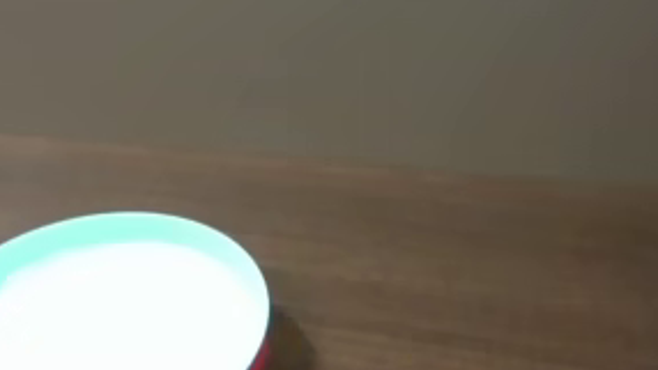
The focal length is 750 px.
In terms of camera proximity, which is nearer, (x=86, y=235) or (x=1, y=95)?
(x=86, y=235)

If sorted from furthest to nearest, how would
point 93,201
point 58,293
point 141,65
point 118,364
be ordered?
point 141,65 > point 93,201 > point 58,293 > point 118,364

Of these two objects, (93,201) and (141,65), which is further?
(141,65)

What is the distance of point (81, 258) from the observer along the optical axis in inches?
17.29

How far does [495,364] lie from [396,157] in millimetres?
254

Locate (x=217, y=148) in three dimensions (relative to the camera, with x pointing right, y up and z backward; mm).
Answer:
(-100, 32, -653)

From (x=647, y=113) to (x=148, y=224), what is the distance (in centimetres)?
38.3

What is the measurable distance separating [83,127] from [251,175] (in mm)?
175

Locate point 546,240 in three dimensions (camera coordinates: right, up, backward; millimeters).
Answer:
(149, -38, -533)

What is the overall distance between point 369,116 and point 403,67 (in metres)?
0.049

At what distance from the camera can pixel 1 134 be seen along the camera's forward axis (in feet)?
2.244

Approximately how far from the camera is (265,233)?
0.527 meters

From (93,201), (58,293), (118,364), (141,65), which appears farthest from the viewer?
(141,65)

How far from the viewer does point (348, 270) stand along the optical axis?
0.486 meters

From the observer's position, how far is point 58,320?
0.408 meters

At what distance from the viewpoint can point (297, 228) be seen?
535mm

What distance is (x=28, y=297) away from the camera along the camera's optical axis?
416 millimetres

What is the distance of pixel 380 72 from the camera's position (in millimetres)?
603

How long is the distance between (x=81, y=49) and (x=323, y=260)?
0.304 meters

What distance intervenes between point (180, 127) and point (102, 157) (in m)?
0.074

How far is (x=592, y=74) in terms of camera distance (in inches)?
22.77

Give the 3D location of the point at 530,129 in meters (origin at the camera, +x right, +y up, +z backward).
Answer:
(0.156, 0.043, -0.603)

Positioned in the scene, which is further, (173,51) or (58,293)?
(173,51)
